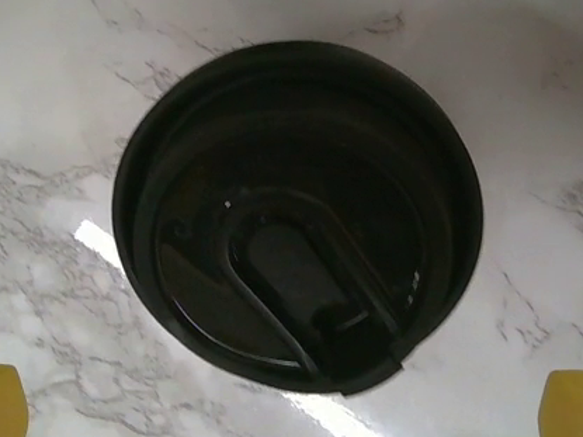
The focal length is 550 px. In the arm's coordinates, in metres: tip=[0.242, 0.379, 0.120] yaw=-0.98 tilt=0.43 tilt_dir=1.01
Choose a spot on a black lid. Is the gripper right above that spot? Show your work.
Black lid: at (299, 208)
Going straight down, the gripper lands at: (310, 334)
Offset right in the picture ≈ -0.001 m
Offset up in the picture ≈ 0.029 m
Picture right, in the arm's axes = (cos(yaw), sin(yaw)) = (cos(-0.98), sin(-0.98)) = (0.557, -0.830)
Picture up, in the arm's axes = (-sin(yaw), cos(yaw)) = (0.830, 0.557)
Move = offset right · picture right + offset up · picture up = -0.001 · (0.557, -0.830) + 0.029 · (0.830, 0.557) = (0.024, 0.017) m
Target = tip + move = (0.242, 0.379) + (0.024, 0.017) = (0.266, 0.396) m
Distance to move = √(0.024² + 0.017²) = 0.029 m
Lined up (within 0.02 m)? 0.029 ≥ 0.02, so no
